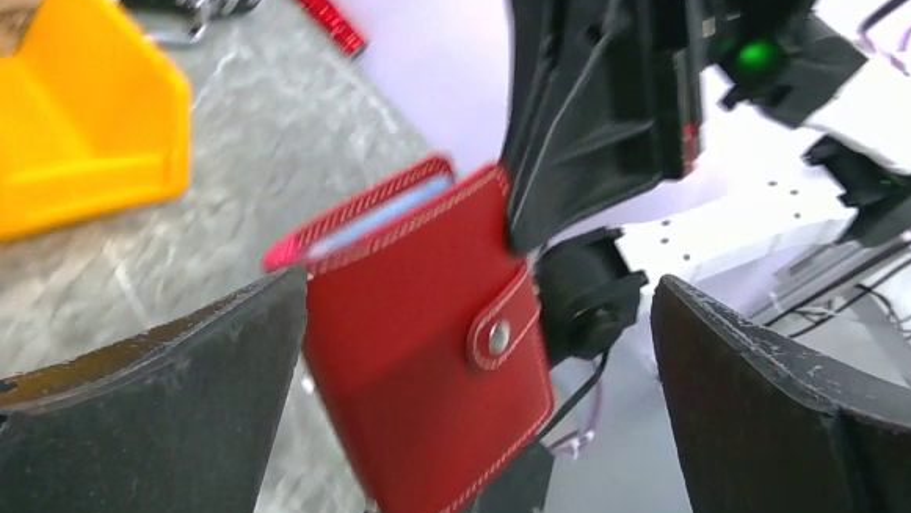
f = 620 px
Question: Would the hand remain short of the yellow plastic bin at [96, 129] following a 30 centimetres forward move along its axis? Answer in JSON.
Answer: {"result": false}

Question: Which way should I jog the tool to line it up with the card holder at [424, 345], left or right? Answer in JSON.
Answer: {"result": "left"}

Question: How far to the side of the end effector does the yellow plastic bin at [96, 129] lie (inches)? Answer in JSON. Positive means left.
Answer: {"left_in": 9.5}

